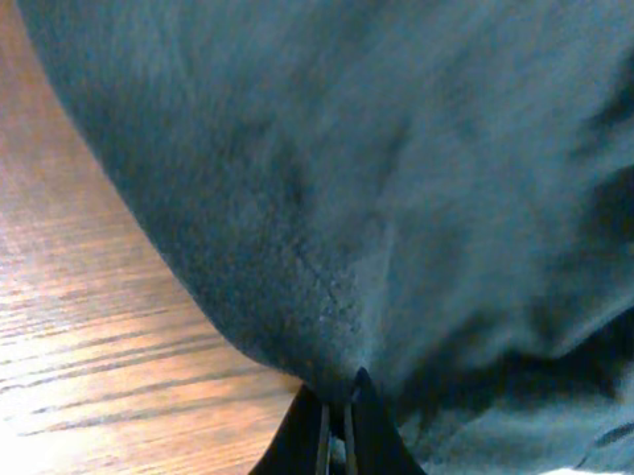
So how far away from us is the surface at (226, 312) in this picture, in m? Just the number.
0.125
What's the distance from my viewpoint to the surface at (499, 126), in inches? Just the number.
4.8
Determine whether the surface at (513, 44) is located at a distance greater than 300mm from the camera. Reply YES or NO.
NO
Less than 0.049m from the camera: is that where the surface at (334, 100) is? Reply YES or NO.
NO
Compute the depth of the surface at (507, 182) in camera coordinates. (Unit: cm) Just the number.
13.0
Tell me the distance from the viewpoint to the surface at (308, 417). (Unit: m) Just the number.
0.070
